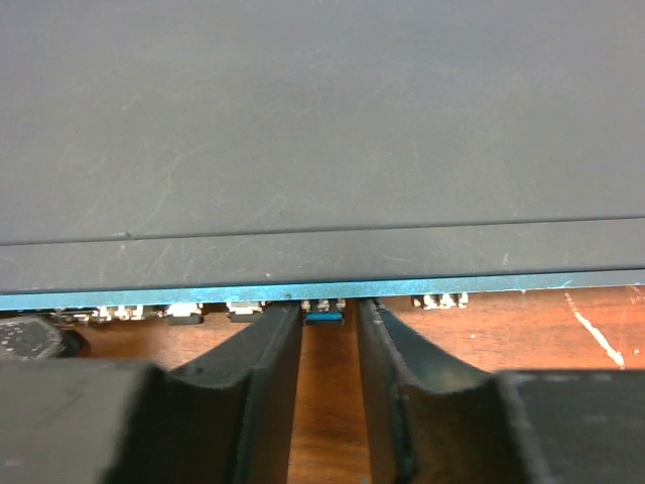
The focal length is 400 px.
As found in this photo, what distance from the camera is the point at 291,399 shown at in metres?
0.116

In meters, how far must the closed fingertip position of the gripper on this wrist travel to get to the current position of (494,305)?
0.069

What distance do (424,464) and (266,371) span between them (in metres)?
0.032

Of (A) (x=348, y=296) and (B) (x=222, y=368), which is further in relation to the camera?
(A) (x=348, y=296)

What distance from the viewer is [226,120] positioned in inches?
4.96

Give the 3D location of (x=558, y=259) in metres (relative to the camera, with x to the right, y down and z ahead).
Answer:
(0.069, 0.003, 0.119)

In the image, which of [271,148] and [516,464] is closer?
[516,464]

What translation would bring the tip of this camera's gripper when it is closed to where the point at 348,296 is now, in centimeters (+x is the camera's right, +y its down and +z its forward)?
(0.7, -0.3, -2.9)

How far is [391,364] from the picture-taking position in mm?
77

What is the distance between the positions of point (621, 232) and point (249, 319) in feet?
0.413

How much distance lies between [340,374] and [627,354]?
0.380 feet

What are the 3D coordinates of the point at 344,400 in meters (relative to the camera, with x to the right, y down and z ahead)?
(0.005, 0.061, 0.158)

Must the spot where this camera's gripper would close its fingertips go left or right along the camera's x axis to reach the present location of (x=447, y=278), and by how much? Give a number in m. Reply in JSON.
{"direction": "right", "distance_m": 0.037}

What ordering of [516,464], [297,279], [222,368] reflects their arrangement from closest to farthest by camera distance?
1. [516,464]
2. [222,368]
3. [297,279]

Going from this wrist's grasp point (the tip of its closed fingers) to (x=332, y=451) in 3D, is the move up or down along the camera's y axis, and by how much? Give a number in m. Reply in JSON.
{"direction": "down", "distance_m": 0.062}

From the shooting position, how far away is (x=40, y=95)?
127 millimetres

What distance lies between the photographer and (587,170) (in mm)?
121

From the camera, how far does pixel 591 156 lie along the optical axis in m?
0.121

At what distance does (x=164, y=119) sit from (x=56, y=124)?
35 millimetres

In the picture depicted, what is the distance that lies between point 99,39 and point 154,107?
0.031 meters

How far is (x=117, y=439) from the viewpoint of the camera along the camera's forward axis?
0.100 feet

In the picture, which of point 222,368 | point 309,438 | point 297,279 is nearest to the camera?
point 222,368

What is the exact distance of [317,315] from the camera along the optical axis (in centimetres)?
12.9

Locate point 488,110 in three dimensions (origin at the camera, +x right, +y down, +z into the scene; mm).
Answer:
(50, -43, 124)

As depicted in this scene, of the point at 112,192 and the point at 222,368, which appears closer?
the point at 222,368

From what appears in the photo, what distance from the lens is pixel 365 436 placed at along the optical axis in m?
0.156
